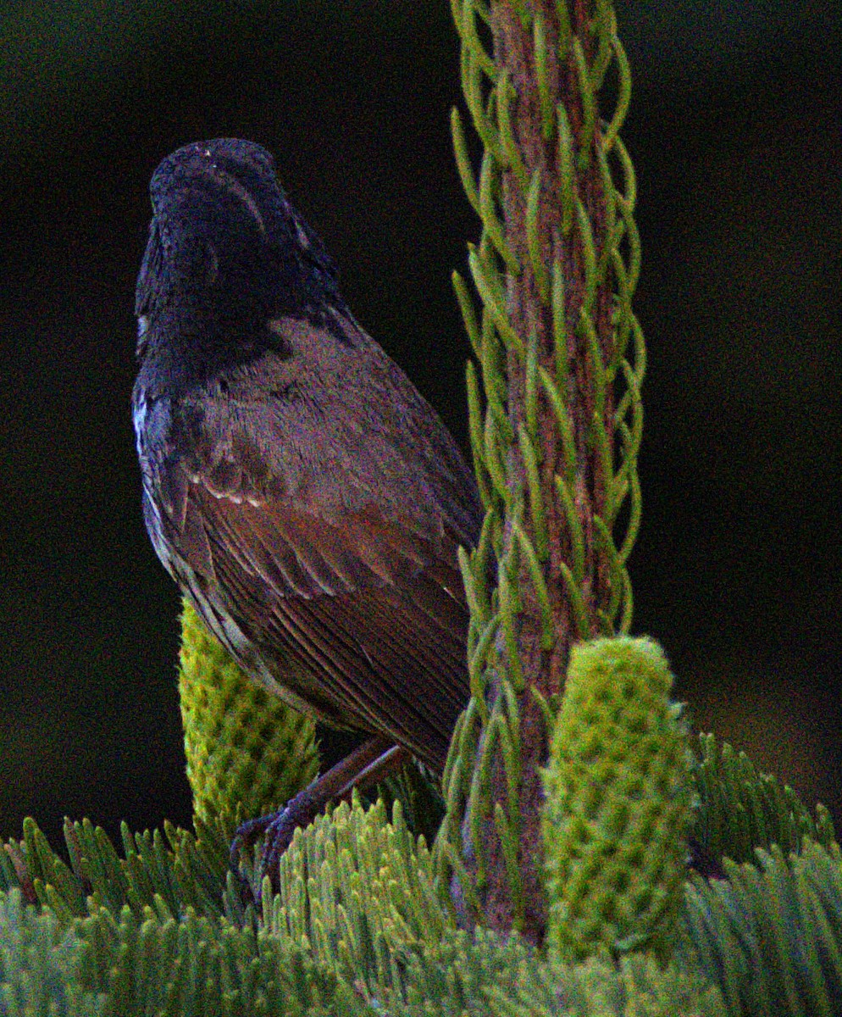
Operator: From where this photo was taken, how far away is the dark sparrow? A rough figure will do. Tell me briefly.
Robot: 371 mm from the camera.
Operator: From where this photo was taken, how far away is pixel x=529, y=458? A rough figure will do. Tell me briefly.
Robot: 252 mm from the camera.
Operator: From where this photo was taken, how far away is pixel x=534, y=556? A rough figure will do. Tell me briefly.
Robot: 252 mm from the camera.
